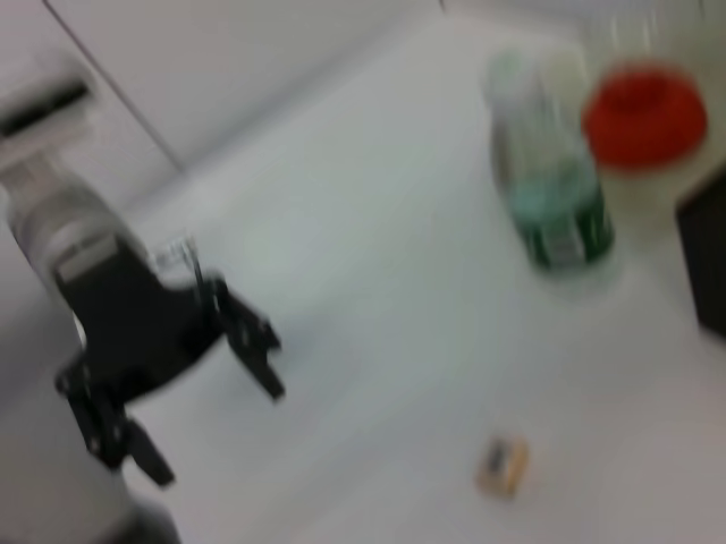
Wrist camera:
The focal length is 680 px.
How far would I have to move to get from the bottle near (x=550, y=193) to point (x=166, y=324) in a straight line?
About 9.2 inches, straight-line.
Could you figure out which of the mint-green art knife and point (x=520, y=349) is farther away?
I can't tell, because I don't see any mint-green art knife.
From the camera's point of view, is point (x=252, y=414) or point (x=344, y=504) farther away?
Farther: point (x=252, y=414)
Give a pixel on the eraser, and its distance along the optical axis in inches.
(x=501, y=467), 16.2 inches
